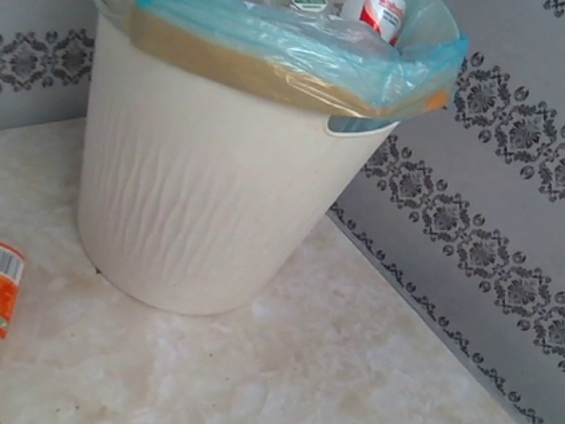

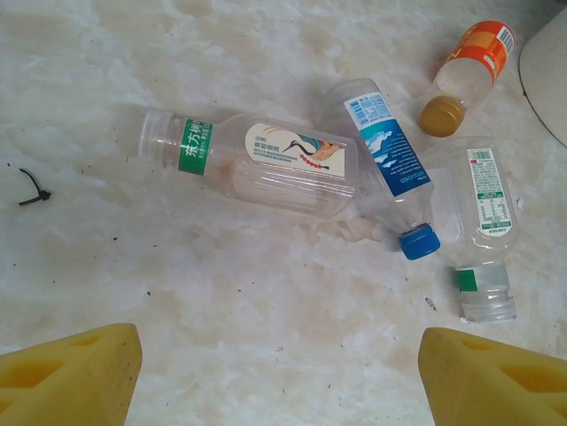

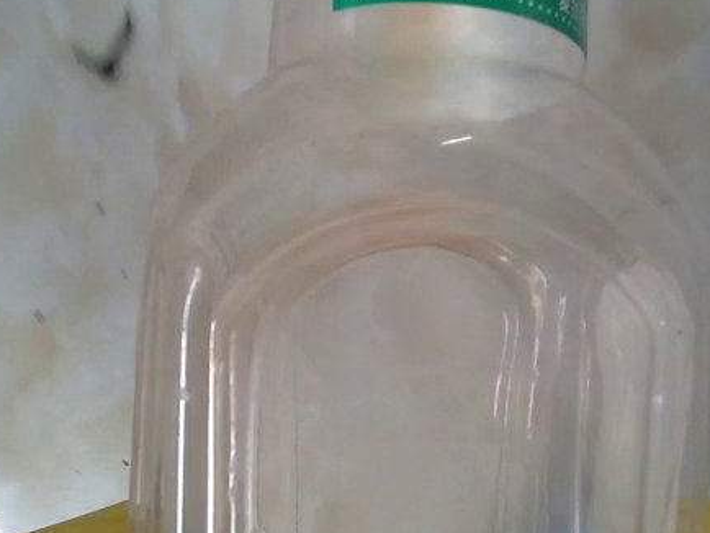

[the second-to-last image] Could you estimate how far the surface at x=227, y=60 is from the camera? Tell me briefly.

337 mm from the camera.

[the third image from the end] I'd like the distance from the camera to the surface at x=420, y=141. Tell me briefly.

That's 667 mm.

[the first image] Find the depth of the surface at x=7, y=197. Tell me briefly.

Close to 505 mm.

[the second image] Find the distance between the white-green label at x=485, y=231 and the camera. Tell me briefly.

Depth: 289 mm.

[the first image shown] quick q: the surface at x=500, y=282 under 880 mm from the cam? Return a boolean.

true

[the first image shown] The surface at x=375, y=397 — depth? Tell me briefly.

I'd say 524 mm.

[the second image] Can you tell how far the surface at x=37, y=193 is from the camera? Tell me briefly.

That's 249 mm.

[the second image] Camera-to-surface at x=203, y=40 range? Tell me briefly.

Depth: 337 mm.

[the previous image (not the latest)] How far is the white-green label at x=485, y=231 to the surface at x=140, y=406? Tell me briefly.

~293 mm

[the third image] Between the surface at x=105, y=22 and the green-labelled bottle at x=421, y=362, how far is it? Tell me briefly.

Best guess: 194 mm.

